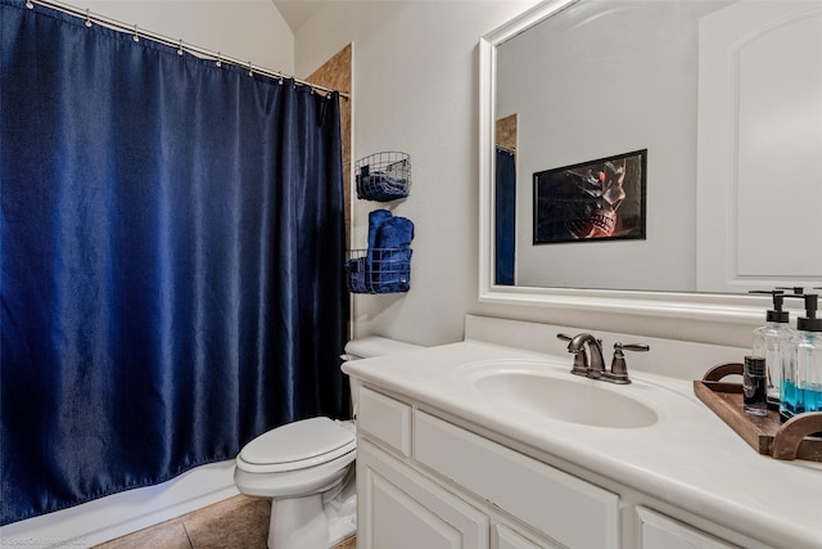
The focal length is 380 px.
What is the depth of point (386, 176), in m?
1.63
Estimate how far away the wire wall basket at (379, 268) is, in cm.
155.6
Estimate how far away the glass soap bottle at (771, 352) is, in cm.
63.9
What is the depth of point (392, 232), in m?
1.56
